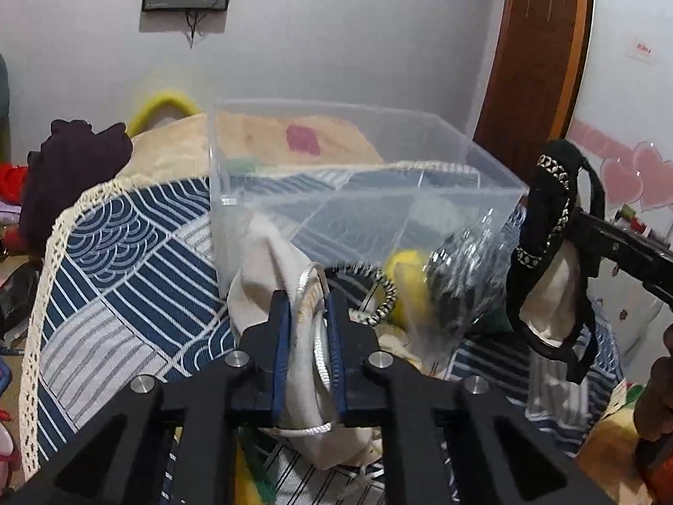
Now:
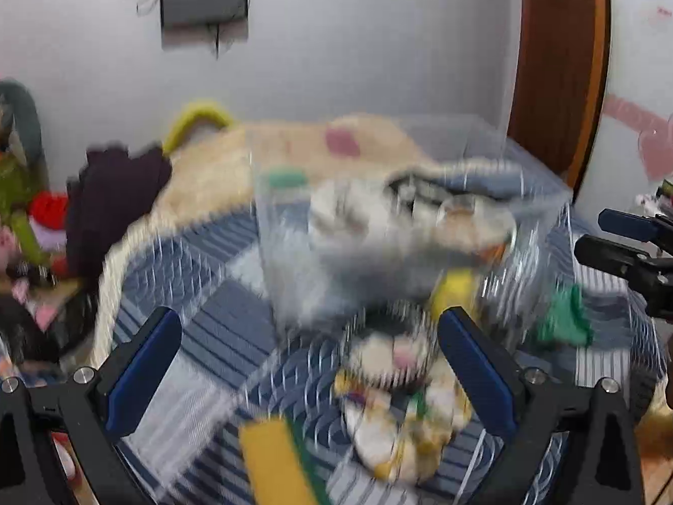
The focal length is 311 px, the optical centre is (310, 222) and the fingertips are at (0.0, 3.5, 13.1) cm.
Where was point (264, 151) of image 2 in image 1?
[225, 139]
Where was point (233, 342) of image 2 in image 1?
[173, 307]
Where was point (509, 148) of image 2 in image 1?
[470, 145]
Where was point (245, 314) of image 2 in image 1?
[189, 281]
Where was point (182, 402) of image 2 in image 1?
[114, 358]
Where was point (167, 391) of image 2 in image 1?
[99, 347]
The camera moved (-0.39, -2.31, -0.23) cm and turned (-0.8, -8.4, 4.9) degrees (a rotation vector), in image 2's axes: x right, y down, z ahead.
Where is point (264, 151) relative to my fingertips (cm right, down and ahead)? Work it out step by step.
Match in image 1: (225, 139)
Lens distortion: too large to triangulate
Estimated depth ≈ 28.4 cm
Right of the camera ≈ -4.3 cm
Down from the camera ≈ -6.6 cm
From the fingertips = (right, down, depth) − fingertips = (-4.3, -6.6, 28.4) − (0.0, 3.5, 13.1) = (-4.3, -10.1, 15.3) cm
Would closing now pinch that exact spot? no
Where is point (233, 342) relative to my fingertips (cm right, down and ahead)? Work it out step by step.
Match in image 1: (173, 307)
Lens distortion: significant, but it mostly cancels in the depth
With the camera's turn undone = (173, 307) rotated by (0.8, 8.4, -4.9) degrees = (232, 307)
Shift in y = 307 − 342 = -35 px
Pixels from centre = 307 − 222 = 85 px
Depth = (focal length × move down − pixels from centre × move ahead) / shift = (311 × (-2.31) − 85 × (-0.23)) / (-35) = (-718.41 − (-19.55)) / (-35) = -698.86 / (-35) = 20.0 cm
Right of the camera ≈ -5.3 cm
Down from the camera ≈ 8.3 cm
From the fingertips = (right, down, depth) − fingertips = (-5.3, 8.3, 20.0) − (0.0, 3.5, 13.1) = (-5.3, 4.8, 6.9) cm
Would closing now pinch that exact spot? no
